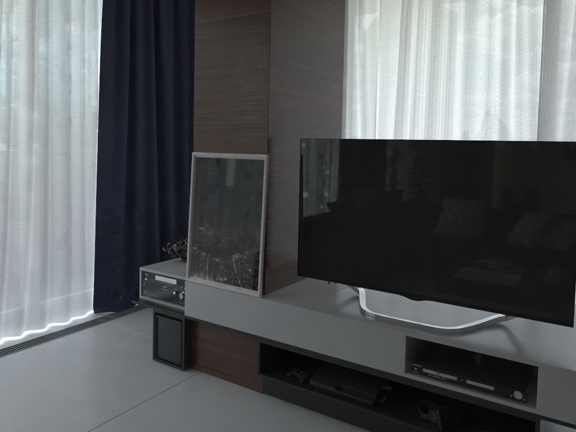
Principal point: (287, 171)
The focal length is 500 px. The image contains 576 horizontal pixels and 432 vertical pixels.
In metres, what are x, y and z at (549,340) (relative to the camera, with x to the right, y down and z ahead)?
(1.04, 0.67, 1.97)

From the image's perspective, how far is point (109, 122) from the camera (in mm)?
3644

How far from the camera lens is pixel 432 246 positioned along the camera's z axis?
2161 millimetres

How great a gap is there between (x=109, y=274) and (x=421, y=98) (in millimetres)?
2626

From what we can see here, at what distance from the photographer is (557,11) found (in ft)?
9.94

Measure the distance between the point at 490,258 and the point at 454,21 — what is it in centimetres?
197

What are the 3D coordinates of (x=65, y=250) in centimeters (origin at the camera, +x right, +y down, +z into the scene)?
(-151, 54, 337)

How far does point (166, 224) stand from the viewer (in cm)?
412

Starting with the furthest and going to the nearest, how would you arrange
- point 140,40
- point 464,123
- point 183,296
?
point 140,40
point 464,123
point 183,296

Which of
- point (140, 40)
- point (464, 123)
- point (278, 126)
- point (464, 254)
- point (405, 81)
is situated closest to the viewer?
point (464, 254)

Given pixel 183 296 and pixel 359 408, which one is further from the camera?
pixel 183 296

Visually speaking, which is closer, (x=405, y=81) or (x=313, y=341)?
(x=313, y=341)

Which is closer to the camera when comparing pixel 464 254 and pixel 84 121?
pixel 464 254

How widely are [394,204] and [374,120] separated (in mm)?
1581

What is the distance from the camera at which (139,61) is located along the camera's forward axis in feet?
12.5

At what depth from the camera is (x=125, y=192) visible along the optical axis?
384cm

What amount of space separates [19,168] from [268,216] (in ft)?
5.69

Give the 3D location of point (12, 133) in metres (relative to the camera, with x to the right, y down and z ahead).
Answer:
(-1.72, -0.24, 3.10)

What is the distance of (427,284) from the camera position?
2.18 metres

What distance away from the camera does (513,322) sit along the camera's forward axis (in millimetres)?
2165

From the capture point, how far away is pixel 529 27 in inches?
124

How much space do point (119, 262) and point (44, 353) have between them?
2.99 ft

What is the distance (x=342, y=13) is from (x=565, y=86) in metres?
1.44
